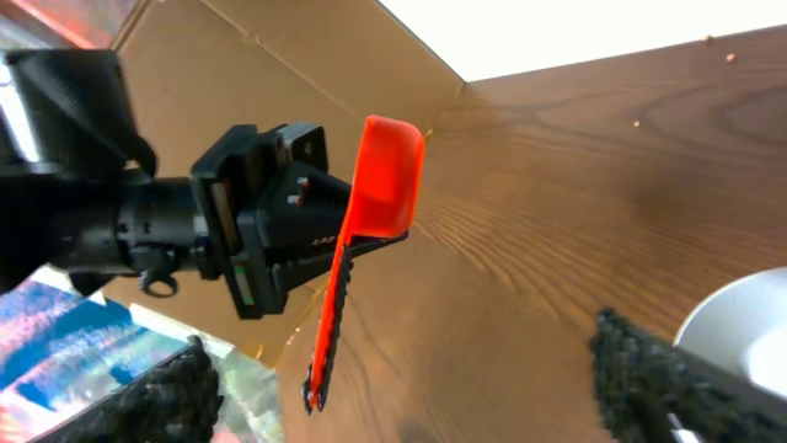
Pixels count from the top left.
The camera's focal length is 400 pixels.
the orange-red scoop depth estimate = 184 mm.
Wrist-cam up/down from the gripper axis toward the orange-red scoop = Up.
